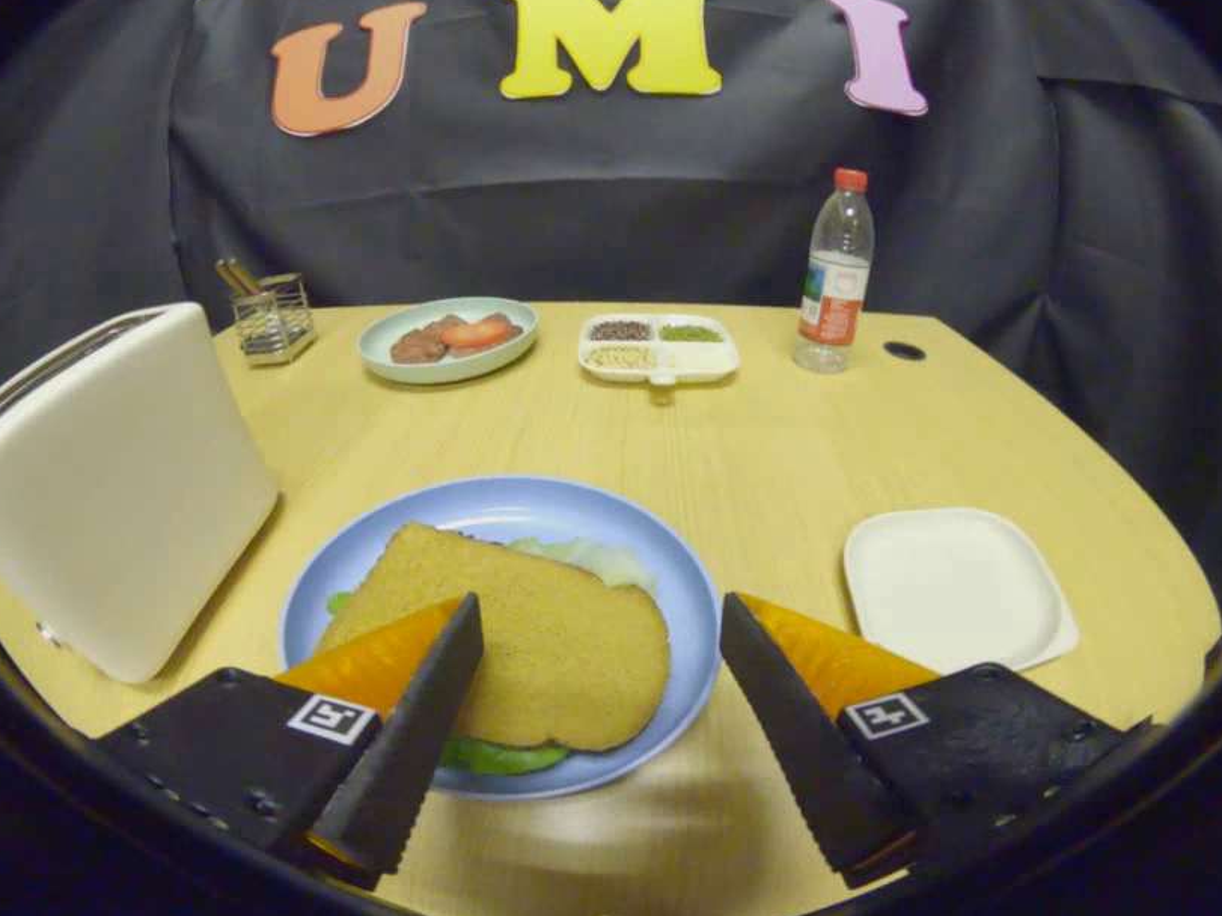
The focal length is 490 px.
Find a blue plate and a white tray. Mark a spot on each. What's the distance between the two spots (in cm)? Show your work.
Blue plate: pixel (505, 509), depth ≈ 26.6 cm
White tray: pixel (686, 362), depth ≈ 47.2 cm
Difference in the image plane ≈ 17.2 cm
Depth difference = 47.2 - 26.6 = 20.6 cm
Total distance = √(difference in the image plane² + depth difference²) = √(17.2² + 20.6²) = 26.8 cm
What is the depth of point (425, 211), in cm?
70.7
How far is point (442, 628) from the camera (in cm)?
11.4
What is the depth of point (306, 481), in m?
0.300
